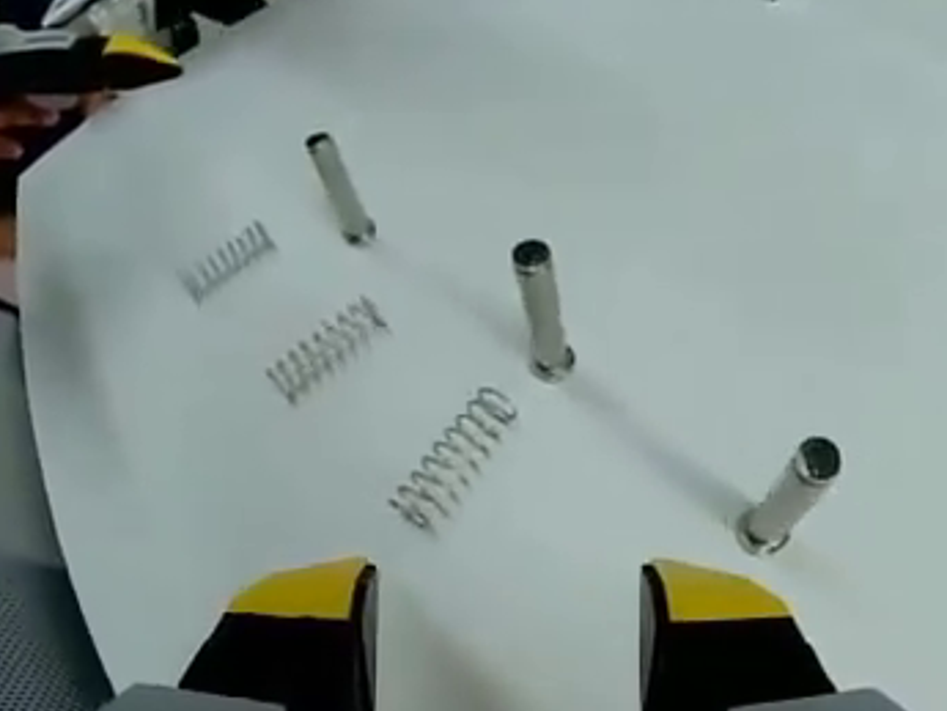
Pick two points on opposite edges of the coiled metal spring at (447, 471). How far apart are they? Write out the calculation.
Real size ≈ 5.4 cm
Opposite edges: (408, 521), (506, 399)
Size in the image = √((506 - 408)² + (521 - 399)²) = 156 px
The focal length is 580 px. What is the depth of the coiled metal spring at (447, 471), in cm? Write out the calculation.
Depth = focal length × real size / size in the image = 580 × 5.4 / 156 = 20.1 cm
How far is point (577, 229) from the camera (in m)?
0.25
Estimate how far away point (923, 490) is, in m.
0.15
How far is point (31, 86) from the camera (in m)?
0.22
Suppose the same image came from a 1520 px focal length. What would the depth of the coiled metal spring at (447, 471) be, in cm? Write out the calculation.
Depth = focal length × real size / size in the image = 1520 × 5.4 / 156 = 52.6 cm
